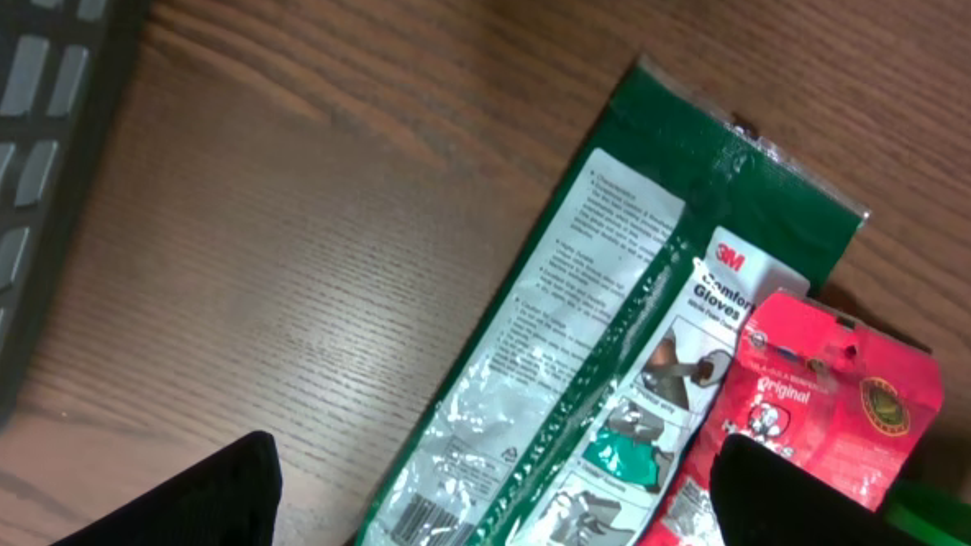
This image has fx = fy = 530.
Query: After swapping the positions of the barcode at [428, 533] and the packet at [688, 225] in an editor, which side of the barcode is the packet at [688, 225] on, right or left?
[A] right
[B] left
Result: [B] left
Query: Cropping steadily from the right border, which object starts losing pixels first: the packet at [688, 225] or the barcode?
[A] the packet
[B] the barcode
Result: [A] the packet
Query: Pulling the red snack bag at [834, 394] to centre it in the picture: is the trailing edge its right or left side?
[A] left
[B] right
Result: [B] right
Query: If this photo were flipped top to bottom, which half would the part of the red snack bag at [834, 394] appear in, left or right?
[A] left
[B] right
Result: [B] right
